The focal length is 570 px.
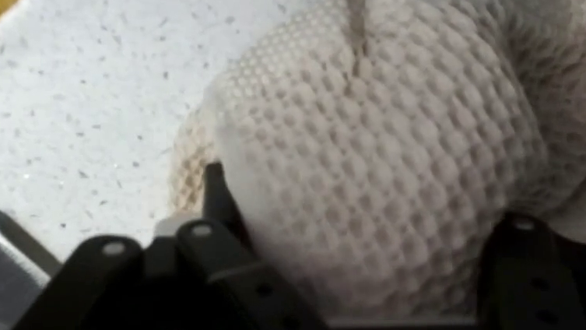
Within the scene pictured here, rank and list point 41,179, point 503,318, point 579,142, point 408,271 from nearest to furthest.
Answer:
1. point 503,318
2. point 408,271
3. point 579,142
4. point 41,179

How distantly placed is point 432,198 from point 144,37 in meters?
0.097

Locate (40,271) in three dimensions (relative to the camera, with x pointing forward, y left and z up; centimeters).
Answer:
(20.7, 9.5, -4.0)

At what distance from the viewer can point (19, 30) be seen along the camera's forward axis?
0.167 metres

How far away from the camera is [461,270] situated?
0.124 metres

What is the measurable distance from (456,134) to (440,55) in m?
0.018

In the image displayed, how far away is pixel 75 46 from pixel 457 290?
12.7 cm

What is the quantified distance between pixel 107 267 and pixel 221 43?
0.083 metres

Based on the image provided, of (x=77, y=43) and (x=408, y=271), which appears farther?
(x=77, y=43)

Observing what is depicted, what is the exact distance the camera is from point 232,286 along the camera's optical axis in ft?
0.320

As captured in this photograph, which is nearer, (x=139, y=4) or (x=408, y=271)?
(x=408, y=271)

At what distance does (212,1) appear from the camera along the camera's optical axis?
16.1 centimetres

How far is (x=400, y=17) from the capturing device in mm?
132

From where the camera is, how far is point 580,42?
0.476ft

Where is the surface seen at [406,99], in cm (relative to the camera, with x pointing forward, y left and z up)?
(12.7, -2.4, 1.4)

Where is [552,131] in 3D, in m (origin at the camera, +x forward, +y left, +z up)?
(0.149, -0.063, 0.008)

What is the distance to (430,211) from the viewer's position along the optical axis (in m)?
0.123

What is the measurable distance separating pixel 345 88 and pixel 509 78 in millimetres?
34

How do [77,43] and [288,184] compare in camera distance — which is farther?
[77,43]

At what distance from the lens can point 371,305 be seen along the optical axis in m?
0.123

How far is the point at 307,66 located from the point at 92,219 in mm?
108

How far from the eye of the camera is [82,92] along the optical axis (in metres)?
0.176

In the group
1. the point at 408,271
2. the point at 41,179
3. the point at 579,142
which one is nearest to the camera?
the point at 408,271
